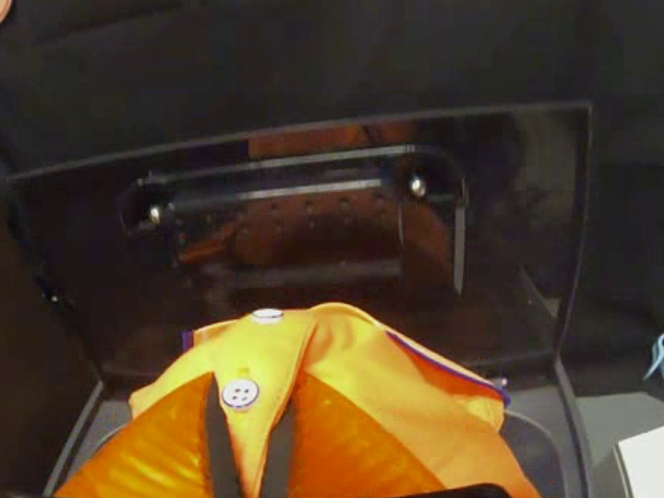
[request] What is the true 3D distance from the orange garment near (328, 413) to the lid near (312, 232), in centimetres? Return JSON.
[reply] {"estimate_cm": 21.9}
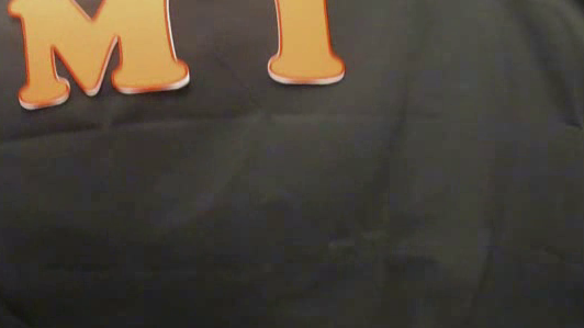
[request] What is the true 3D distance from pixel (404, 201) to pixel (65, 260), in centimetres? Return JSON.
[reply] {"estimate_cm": 84.7}
